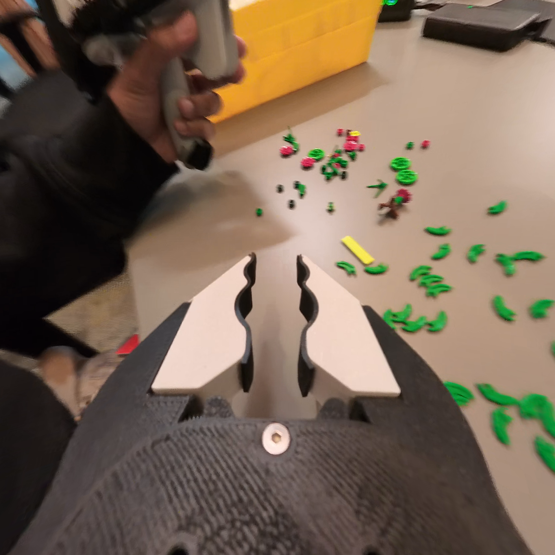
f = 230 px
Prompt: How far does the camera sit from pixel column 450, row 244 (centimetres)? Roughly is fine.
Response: 19 centimetres

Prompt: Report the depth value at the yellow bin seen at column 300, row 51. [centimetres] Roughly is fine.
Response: 31 centimetres

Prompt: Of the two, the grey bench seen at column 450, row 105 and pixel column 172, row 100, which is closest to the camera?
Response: Pixel column 172, row 100

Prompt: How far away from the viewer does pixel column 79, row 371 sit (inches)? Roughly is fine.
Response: 10 inches

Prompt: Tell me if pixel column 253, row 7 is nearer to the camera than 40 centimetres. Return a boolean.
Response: True

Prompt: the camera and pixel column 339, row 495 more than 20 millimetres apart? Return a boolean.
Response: True

